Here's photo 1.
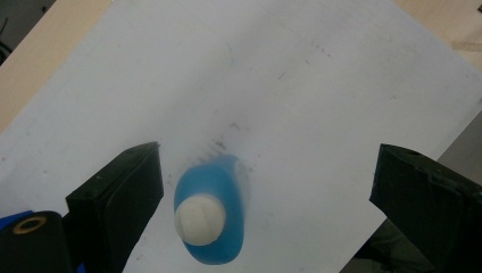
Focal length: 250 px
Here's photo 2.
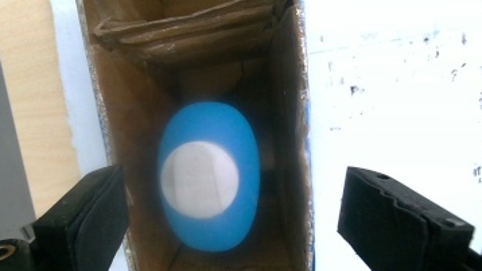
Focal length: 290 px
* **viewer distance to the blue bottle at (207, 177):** 4 inches
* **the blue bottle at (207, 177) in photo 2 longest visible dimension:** 3 inches
